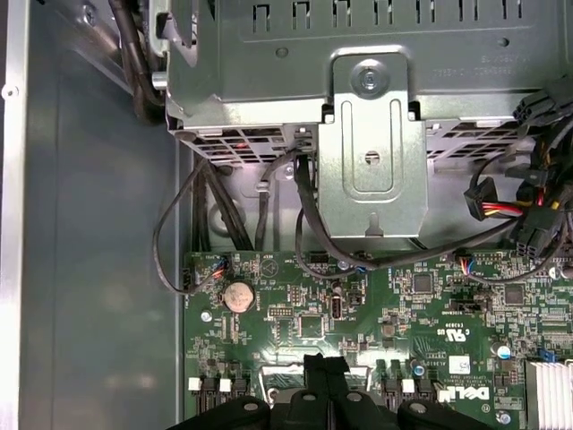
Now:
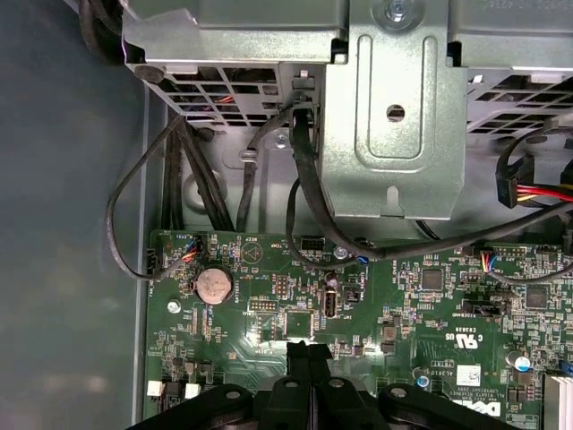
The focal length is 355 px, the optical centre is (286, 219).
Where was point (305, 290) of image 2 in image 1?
[315, 297]
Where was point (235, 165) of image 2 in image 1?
[251, 194]
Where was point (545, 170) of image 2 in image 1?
[516, 185]
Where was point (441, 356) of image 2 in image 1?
[435, 349]
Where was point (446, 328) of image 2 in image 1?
[437, 324]
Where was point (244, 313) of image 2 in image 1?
[265, 319]
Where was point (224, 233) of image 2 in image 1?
[245, 252]
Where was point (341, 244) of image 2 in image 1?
[341, 258]
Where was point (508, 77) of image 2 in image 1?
[459, 124]
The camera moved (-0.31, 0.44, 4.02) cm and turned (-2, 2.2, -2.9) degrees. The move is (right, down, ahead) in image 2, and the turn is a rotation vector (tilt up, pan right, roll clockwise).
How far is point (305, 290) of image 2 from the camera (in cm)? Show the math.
Same point in image 1: (315, 297)
Lens distortion: small
Without the rotation = (315, 297) rotated by (2, -2.2, 2.9) degrees = (298, 285)
Parallax in x = 298 − 305 = -7 px, too small to triangulate
Depth ≈ 20.1 cm
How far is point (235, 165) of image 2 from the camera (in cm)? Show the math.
Same point in image 1: (251, 194)
Lens distortion: small
Without the rotation = (251, 194) rotated by (2, -2.2, 2.9) degrees = (239, 179)
Parallax in y = 179 − 165 = 14 px
Pixels from centre = 179 − 219 = -40 px
Depth = (focal length × move down − pixels from centre × move ahead) ÷ parallax = (355 × 0.44 − (-40) × 4.02) ÷ 14 = (156.2 − (-160.8)) ÷ 14 = 317 ÷ 14 = 22.6 cm
